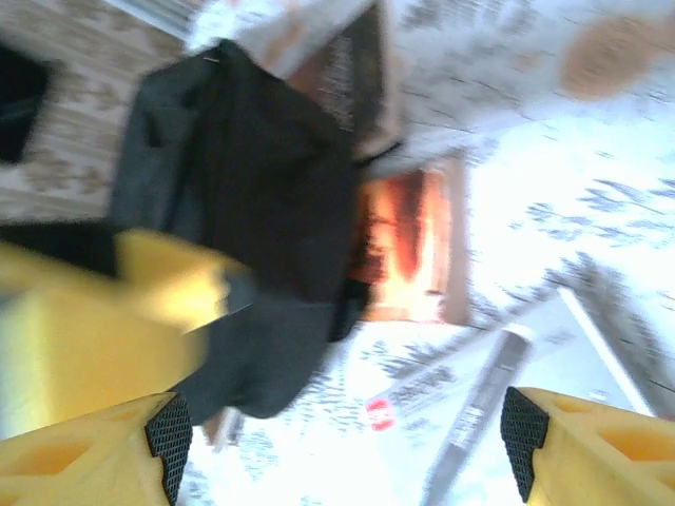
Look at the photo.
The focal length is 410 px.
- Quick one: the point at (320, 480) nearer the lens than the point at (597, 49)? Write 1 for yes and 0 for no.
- 0
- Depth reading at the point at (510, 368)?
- 19.9 cm
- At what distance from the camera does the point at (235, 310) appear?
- 18.9 cm
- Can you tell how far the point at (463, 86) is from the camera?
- 28.4 cm
